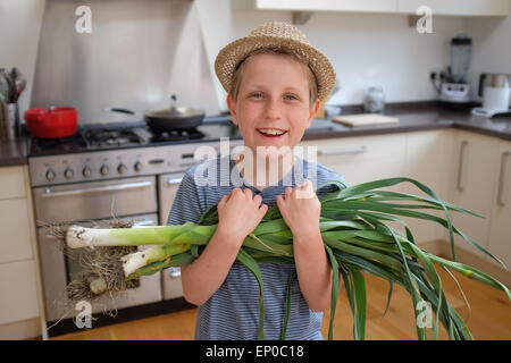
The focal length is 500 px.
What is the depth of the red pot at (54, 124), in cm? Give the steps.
Edges: (25, 123), (77, 121)
Real size ≈ 25.3 cm
Size in pixels = sqrt((77 - 25)^2 + (123 - 121)^2) = 52 px
Depth = focal length * real size / size in pixels = 500 * 25.3 / 52 = 243.3 cm
